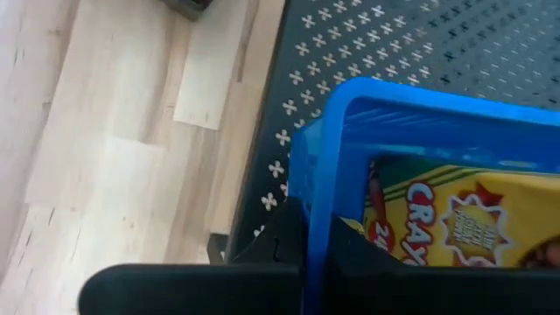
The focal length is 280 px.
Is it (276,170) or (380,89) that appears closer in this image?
(380,89)

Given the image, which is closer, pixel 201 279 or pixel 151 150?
pixel 201 279

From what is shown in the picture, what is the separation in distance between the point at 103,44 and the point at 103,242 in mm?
167

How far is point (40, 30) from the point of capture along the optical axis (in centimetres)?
22.6

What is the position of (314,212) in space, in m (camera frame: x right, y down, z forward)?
(0.009, 0.013, 0.070)

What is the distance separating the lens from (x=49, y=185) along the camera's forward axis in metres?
0.222

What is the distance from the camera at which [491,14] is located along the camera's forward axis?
18.7cm

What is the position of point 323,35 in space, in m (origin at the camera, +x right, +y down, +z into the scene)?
(0.024, -0.065, 0.148)

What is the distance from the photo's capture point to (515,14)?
0.636ft

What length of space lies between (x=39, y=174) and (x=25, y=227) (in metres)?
0.041

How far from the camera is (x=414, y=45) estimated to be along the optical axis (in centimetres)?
16.6

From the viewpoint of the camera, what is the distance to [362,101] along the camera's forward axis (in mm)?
75

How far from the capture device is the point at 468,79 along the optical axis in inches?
6.98

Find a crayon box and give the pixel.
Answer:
(446,219)

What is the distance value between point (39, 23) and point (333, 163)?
0.281 m

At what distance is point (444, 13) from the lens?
6.89 inches

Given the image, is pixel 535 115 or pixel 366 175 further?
pixel 366 175

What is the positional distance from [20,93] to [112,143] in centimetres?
7.5
